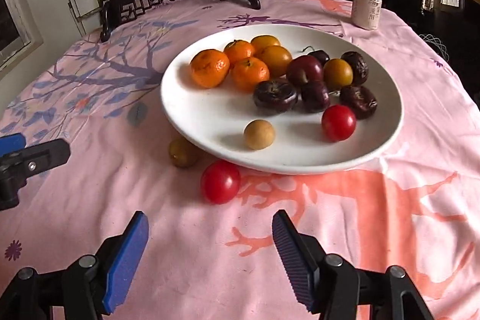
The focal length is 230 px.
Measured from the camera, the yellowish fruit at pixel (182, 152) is 18.3 cm away.
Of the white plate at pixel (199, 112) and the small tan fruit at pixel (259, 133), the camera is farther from the white plate.
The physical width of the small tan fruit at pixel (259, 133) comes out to 2.5 cm.
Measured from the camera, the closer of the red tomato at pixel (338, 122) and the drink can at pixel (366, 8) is the red tomato.
